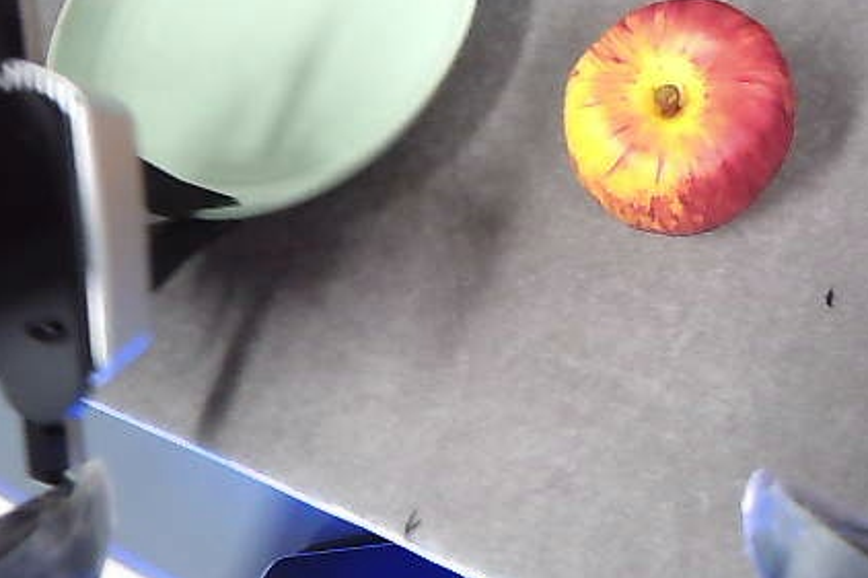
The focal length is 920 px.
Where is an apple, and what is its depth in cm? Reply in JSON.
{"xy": [681, 118], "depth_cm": 27.6}
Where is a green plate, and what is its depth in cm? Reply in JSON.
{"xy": [276, 5], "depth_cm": 42.0}
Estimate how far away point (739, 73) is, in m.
0.269
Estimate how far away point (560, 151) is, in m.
0.353
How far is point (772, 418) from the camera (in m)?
0.301
